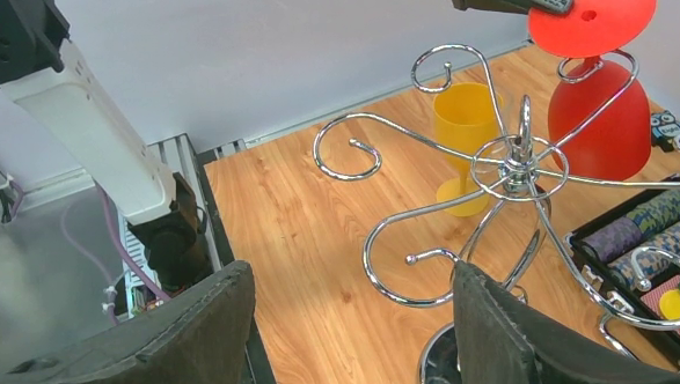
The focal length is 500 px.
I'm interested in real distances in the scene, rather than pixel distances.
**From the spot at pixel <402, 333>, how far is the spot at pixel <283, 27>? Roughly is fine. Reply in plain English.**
The distance of the spot at pixel <402, 333> from the spot at pixel <283, 27> is about 0.53 m.

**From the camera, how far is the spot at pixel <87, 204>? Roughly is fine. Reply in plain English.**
Measured from the camera, the spot at pixel <87, 204> is 0.81 m away.

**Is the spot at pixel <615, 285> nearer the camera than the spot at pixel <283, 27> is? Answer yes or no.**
yes

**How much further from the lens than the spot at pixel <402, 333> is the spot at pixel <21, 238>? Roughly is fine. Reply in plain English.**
The front-to-back separation from the spot at pixel <402, 333> back to the spot at pixel <21, 238> is 0.21 m.

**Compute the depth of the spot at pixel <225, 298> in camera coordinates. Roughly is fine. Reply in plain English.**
The range from the camera to the spot at pixel <225, 298> is 0.12 m.

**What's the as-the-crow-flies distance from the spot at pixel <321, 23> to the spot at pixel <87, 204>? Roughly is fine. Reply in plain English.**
The distance separating the spot at pixel <321, 23> and the spot at pixel <87, 204> is roughly 0.48 m.

